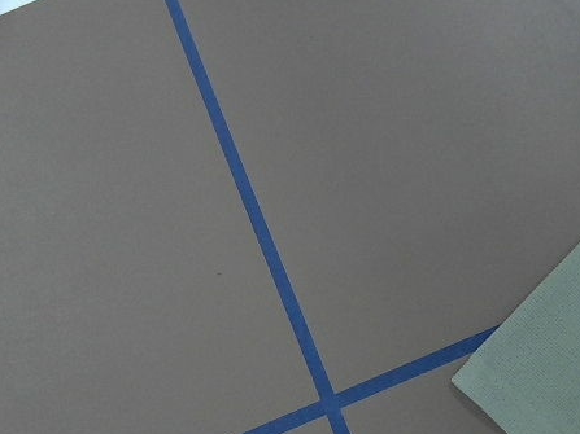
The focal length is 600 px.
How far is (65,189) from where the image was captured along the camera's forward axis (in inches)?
18.49

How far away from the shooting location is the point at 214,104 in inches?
18.69

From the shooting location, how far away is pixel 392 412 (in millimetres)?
384

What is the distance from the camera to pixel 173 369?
1.360 ft

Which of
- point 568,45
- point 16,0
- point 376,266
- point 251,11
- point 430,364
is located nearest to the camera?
point 430,364

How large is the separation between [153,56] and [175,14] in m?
0.041

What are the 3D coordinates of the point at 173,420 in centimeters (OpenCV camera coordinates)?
(-7.8, 13.7, 40.4)

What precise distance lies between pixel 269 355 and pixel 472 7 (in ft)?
1.008

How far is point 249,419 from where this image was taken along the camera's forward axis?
1.301 feet

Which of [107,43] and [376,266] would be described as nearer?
[376,266]

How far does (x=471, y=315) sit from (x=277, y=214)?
6.06 inches

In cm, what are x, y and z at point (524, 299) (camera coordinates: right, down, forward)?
(15.8, 5.6, 39.4)

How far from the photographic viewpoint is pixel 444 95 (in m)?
0.449

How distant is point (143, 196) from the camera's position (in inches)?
18.06

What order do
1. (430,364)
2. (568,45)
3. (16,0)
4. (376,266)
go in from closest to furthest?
1. (430,364)
2. (376,266)
3. (568,45)
4. (16,0)

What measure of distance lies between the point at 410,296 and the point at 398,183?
83 mm

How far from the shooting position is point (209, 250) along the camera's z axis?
1.436 ft

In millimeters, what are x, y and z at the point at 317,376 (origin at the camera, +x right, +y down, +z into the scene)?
(18, 107, 399)

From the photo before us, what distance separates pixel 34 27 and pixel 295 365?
35.4cm

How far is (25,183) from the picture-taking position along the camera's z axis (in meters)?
0.476

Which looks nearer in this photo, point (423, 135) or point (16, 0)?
point (423, 135)

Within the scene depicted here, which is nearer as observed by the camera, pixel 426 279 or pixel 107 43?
pixel 426 279
